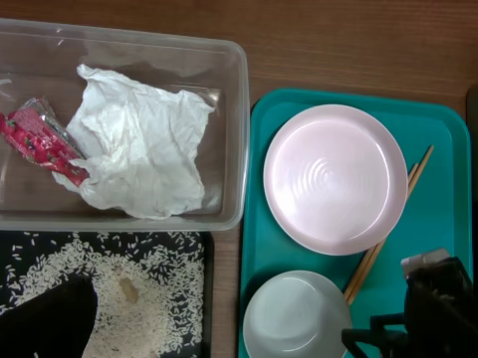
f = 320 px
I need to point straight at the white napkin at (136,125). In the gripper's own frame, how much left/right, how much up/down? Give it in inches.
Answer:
5.3 in left, then 1.4 in down.
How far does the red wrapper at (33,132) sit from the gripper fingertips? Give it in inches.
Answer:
~13.8 in.
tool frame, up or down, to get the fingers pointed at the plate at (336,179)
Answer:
Down.
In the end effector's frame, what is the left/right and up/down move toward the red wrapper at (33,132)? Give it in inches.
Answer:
9.2 in left, then 1.3 in down.
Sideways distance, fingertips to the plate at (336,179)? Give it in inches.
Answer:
4.2 in right.
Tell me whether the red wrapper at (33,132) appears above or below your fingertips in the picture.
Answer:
Above.
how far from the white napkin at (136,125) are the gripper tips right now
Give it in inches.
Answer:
~12.7 in.
